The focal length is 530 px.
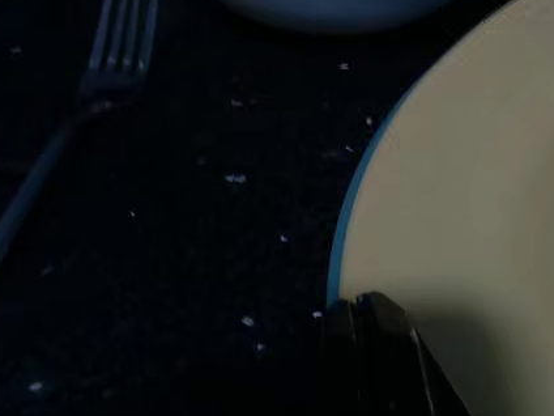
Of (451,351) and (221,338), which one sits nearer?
(451,351)

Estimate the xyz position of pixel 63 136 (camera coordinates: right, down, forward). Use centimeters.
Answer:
(-7.1, -2.4, 18.3)

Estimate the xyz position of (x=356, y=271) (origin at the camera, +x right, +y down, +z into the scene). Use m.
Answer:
(0.016, 0.013, 0.108)

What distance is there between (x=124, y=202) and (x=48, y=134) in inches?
1.75

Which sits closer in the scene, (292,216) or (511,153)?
(511,153)

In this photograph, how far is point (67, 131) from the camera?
0.606ft

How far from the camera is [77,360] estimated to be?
0.13 meters

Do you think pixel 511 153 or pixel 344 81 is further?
pixel 344 81

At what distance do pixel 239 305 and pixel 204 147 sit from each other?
6.4 centimetres

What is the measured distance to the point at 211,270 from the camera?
147 mm

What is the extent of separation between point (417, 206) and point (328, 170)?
5.5cm

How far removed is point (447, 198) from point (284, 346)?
54mm

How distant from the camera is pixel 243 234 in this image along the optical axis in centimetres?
15.5

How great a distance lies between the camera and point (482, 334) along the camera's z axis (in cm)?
10.6

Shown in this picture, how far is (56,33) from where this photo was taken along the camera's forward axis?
23.1 cm

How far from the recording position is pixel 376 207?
116mm

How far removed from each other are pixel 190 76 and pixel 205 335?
11.2 cm

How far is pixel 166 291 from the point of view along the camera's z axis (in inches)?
5.62

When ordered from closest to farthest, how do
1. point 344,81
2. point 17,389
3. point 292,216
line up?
point 17,389, point 292,216, point 344,81

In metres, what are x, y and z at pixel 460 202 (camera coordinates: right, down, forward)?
(0.044, -0.001, 0.123)

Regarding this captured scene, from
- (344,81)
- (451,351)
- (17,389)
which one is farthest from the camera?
(344,81)

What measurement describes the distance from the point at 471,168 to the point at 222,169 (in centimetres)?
8.0

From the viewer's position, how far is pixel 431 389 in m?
0.07
